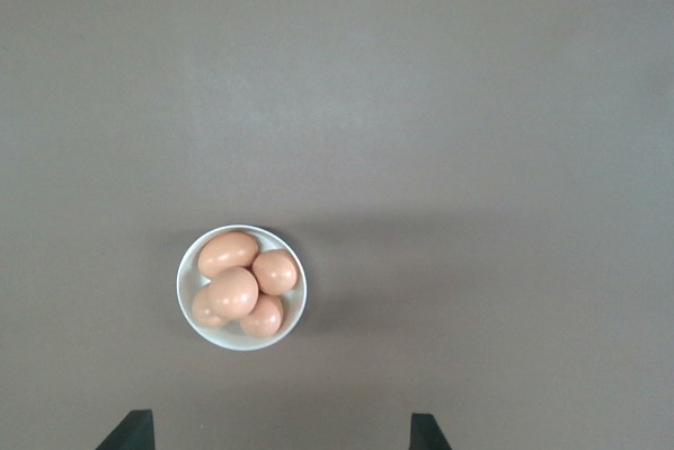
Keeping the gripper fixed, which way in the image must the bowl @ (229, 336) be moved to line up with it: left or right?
right
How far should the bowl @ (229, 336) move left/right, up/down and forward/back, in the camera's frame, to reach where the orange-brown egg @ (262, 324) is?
right 3.3 cm / up 1.4 cm / back 1.4 cm
